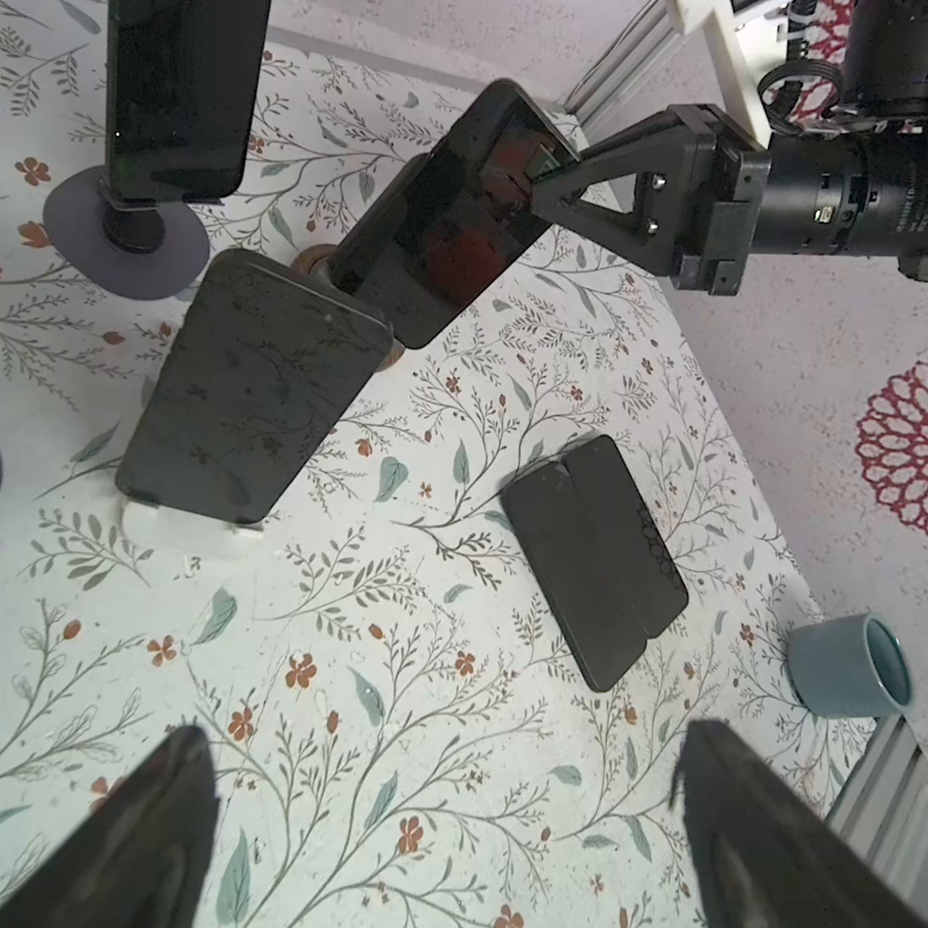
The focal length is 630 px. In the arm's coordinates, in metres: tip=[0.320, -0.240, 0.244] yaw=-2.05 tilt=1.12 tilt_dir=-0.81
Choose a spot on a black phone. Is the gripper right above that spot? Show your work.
Black phone: pixel (450, 227)
Where the gripper would land: (128, 801)
Error right in the image ≈ 0.076 m
Error up in the image ≈ 0.248 m
Image right, in the arm's axes = (cos(yaw), sin(yaw)) = (cos(-2.05), sin(-2.05)) = (-0.461, -0.887)
Image up, in the arm's axes = (-sin(yaw), cos(yaw)) = (0.887, -0.461)
Move = error right · image right + error up · image up = 0.076 · (-0.461, -0.887) + 0.248 · (0.887, -0.461) = (0.185, -0.182) m
Goal = tip + move = (0.320, -0.240) + (0.185, -0.182) = (0.505, -0.422) m
Length of the move = √(0.185² + (-0.182)²) = 0.260 m
Lined up (within 0.02 m)? 0.260 ≥ 0.02, so no
